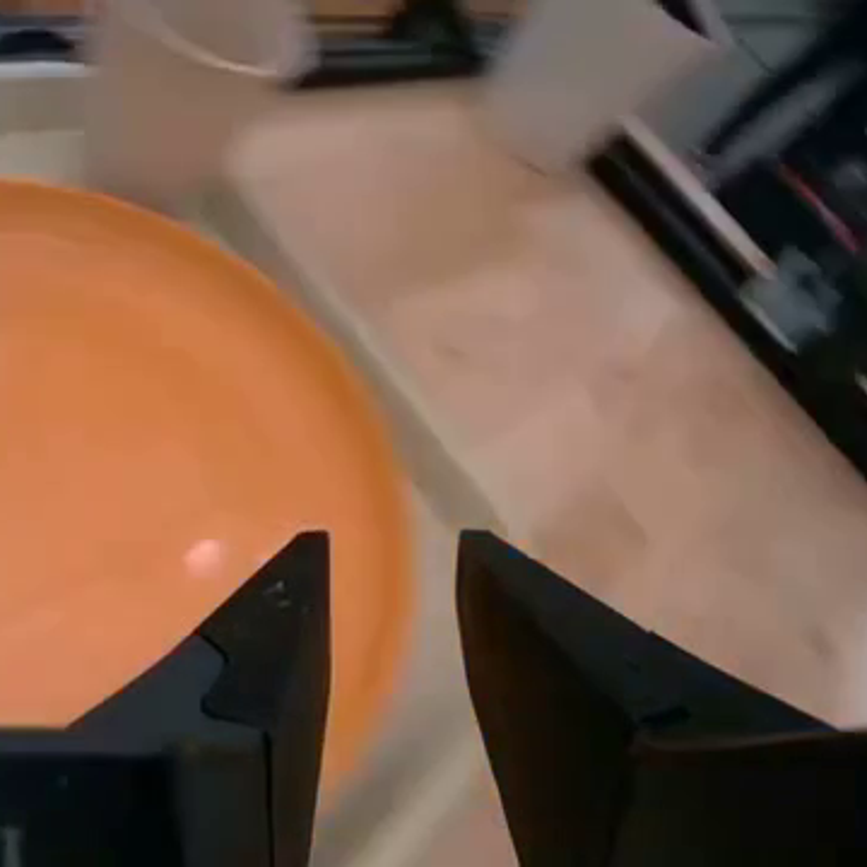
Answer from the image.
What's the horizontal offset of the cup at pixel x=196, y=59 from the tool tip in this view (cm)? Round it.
6 cm left
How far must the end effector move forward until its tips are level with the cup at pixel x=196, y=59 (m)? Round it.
0.22 m
